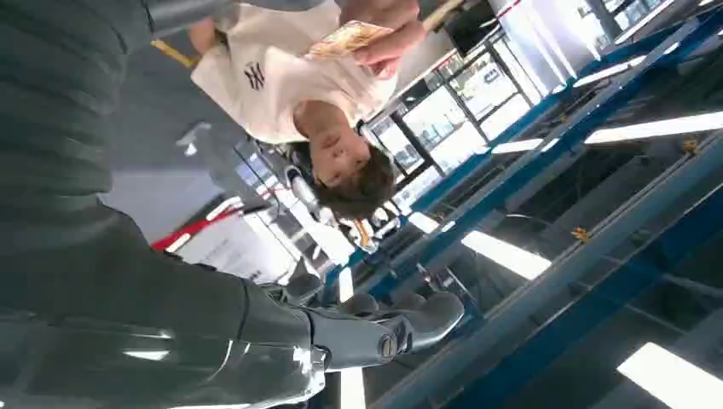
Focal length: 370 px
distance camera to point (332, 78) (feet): 2.9
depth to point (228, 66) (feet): 3.0
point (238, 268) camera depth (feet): 21.8
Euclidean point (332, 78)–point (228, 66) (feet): 0.9
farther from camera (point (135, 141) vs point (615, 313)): point (135, 141)
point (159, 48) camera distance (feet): 6.8
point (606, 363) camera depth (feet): 6.6
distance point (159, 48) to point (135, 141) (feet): 3.1
